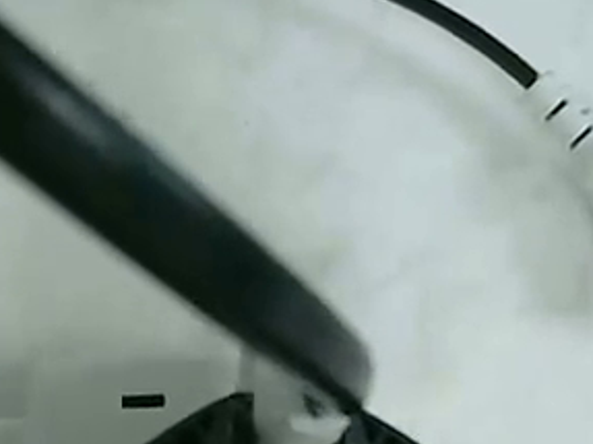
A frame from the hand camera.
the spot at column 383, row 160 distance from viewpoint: 7.7in
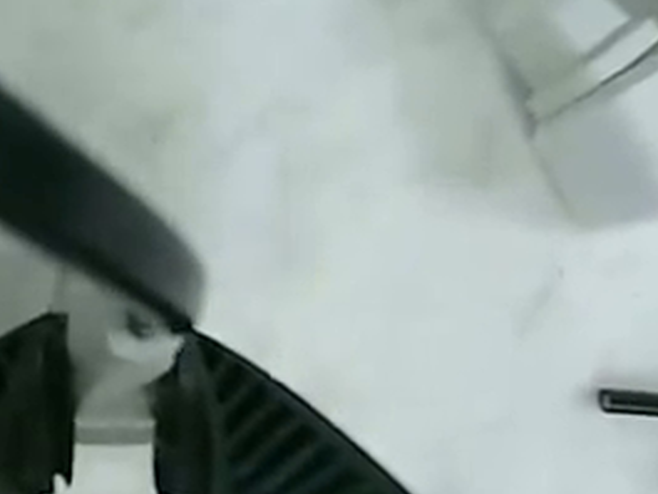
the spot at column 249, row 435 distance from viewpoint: 4.5in
